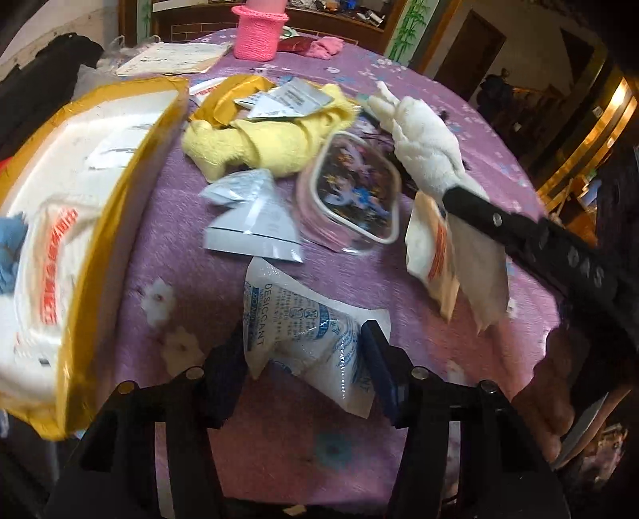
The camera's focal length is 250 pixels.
Query: Which one is more in the foreground, the point at 503,359 or the point at 442,74?
Result: point at 503,359
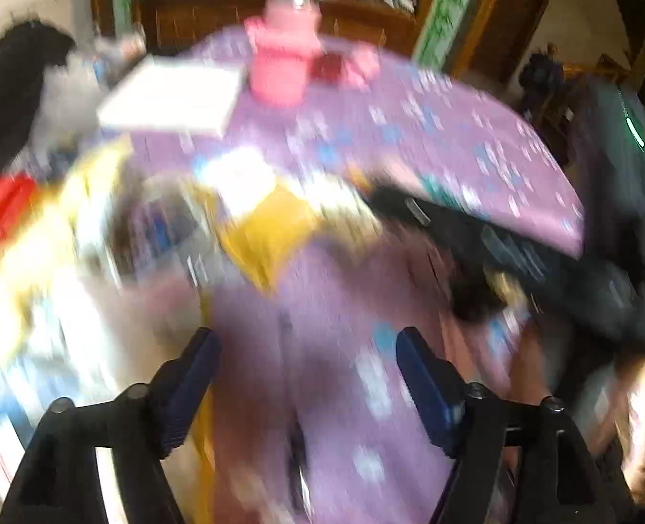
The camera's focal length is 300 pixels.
Query: Which one is more in the foreground, the point at 231,316 or the point at 438,50?
Result: point at 231,316
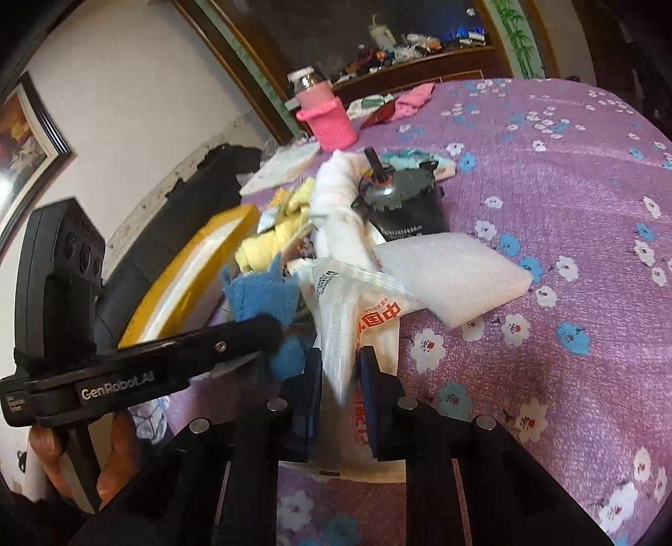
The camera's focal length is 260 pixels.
Query: Which one is more in the foreground, the point at 203,479 or the point at 291,421?
Result: point at 203,479
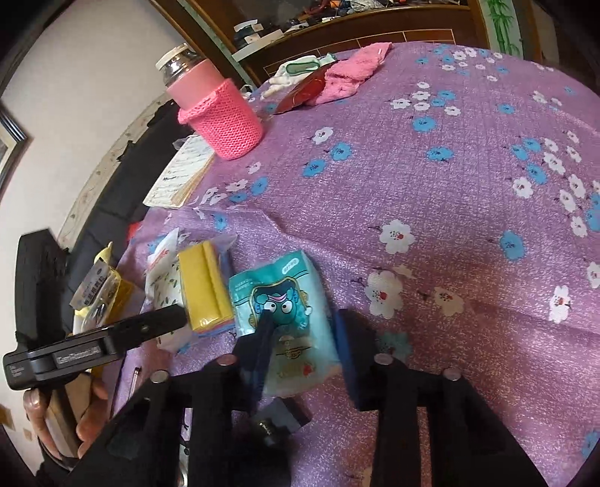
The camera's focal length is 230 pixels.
Query: Which one is more in the foreground, the point at 290,357 or the point at 138,104?
Result: point at 290,357
